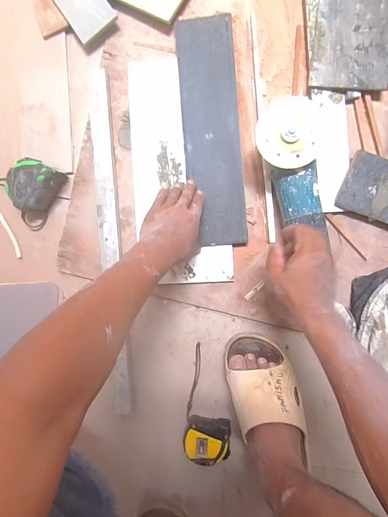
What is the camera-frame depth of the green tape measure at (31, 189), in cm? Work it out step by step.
Edges: (62, 172), (32, 231)
True span parallel to the image plane ≈ 11.8 cm
Span in pixels = √((62 - 32)² + (231 - 172)²) = 66 px
Focal length ≈ 300 px
Depth = focal length · true span / span in pixels = 300 · 11.8 / 66 = 53.6 cm
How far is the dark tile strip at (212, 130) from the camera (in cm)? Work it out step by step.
Edges: (203, 17), (220, 246)
True span parallel to the image plane ≈ 39.3 cm
Span in pixels = √((220 - 203)² + (246 - 17)²) = 230 px
Depth = focal length · true span / span in pixels = 300 · 39.3 / 230 = 51.3 cm
